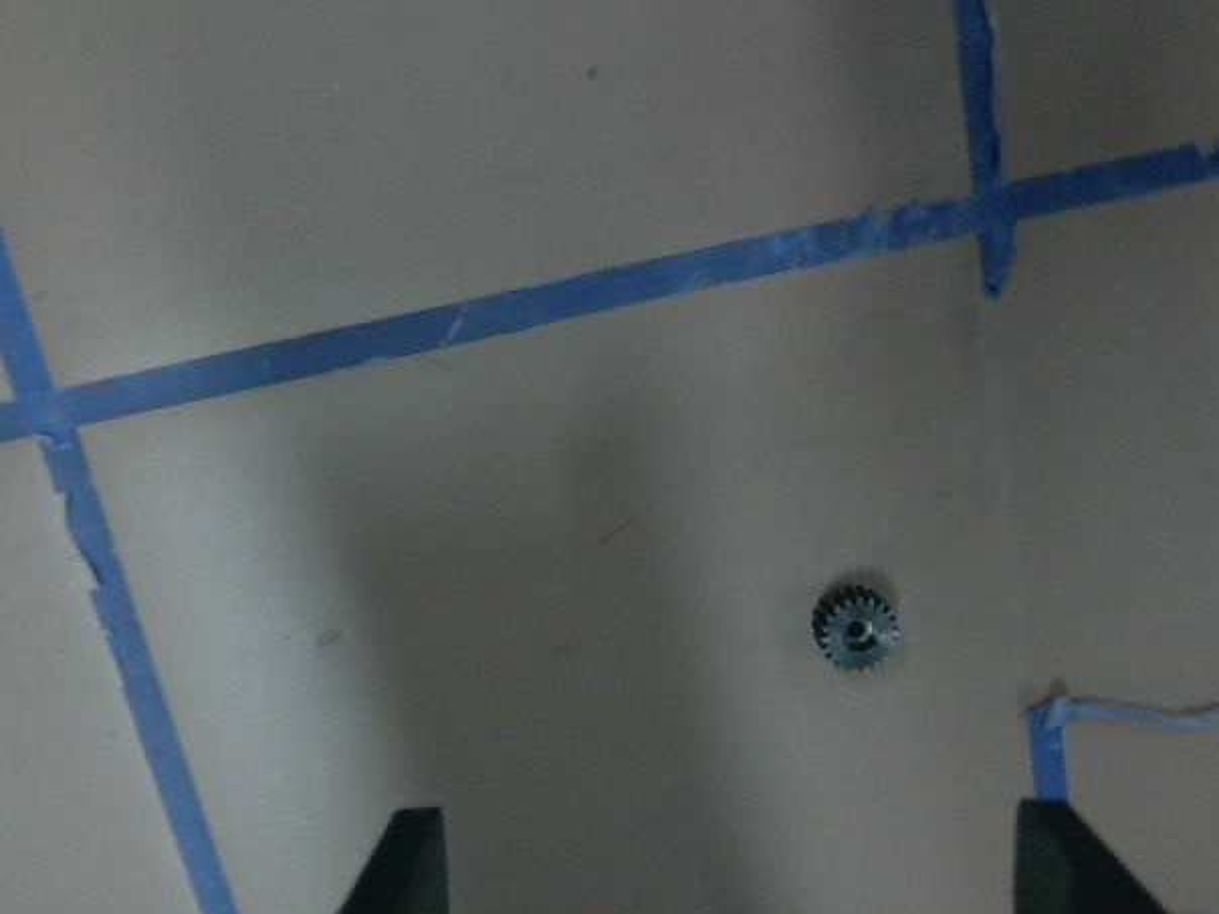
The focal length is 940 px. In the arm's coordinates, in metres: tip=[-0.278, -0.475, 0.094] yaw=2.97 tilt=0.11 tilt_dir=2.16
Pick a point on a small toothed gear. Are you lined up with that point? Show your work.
Small toothed gear: at (854, 624)
Going straight down, the gripper lands at: (672, 629)
Offset right in the picture ≈ 0.049 m
Offset up in the picture ≈ 0.001 m
Picture right, in the arm's axes = (cos(yaw), sin(yaw)) = (cos(2.97), sin(2.97)) = (-0.985, 0.171)
Picture up, in the arm's axes = (-sin(yaw), cos(yaw)) = (-0.171, -0.985)
Move = offset right * picture right + offset up * picture up = 0.049 * (-0.985, 0.171) + 0.001 * (-0.171, -0.985) = (-0.048, 0.007) m
New position = tip + move = (-0.278, -0.475) + (-0.048, 0.007) = (-0.326, -0.468) m
Length of the move = sqrt((-0.048)^2 + 0.007^2) = 0.049 m
Lined up (within 0.02 m)? 0.049 >= 0.02, so no
